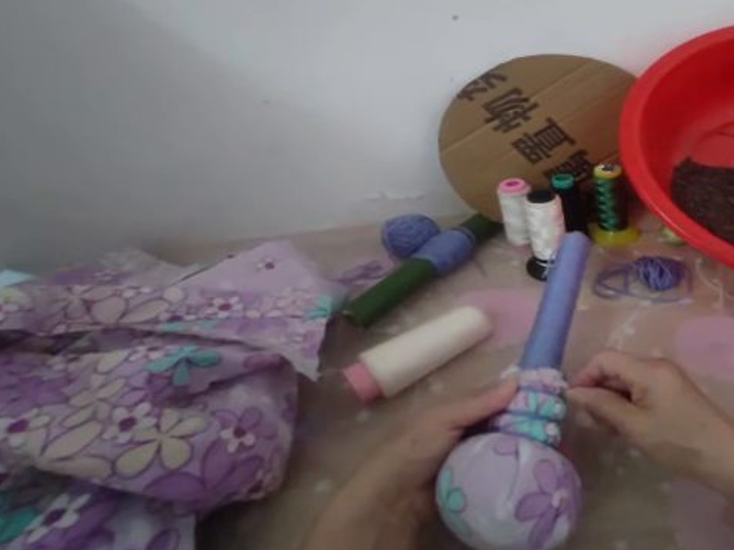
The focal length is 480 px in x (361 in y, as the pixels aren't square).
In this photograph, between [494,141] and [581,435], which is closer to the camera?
[581,435]

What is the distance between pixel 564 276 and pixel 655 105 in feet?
0.801

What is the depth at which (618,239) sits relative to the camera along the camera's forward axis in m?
0.525

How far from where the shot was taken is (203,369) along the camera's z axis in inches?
16.22

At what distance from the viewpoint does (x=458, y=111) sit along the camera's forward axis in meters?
0.533

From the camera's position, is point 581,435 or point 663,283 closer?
point 581,435

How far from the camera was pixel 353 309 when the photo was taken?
1.699 feet

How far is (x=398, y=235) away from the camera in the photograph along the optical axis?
1.971ft

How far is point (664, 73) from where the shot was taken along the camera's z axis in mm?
363

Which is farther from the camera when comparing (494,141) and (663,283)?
(494,141)

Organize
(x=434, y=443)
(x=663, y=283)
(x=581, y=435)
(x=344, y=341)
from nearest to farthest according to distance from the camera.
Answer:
1. (x=434, y=443)
2. (x=581, y=435)
3. (x=663, y=283)
4. (x=344, y=341)

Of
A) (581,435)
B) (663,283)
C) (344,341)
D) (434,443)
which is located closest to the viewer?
(434,443)

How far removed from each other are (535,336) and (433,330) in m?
0.106

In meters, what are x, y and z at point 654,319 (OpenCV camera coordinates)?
(0.257, 0.064, 0.422)

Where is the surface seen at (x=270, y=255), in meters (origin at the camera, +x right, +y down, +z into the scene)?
(-0.095, -0.031, 0.577)

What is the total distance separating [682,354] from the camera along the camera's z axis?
390 millimetres

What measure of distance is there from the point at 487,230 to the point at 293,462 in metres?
0.346

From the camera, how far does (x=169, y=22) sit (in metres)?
1.865

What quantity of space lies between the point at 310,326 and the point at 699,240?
1.167ft

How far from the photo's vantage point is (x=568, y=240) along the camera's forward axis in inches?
16.26

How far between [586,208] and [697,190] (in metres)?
0.131

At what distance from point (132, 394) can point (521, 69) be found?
488 millimetres

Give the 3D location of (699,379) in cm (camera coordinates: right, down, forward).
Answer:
(25.8, 11.9, 36.8)
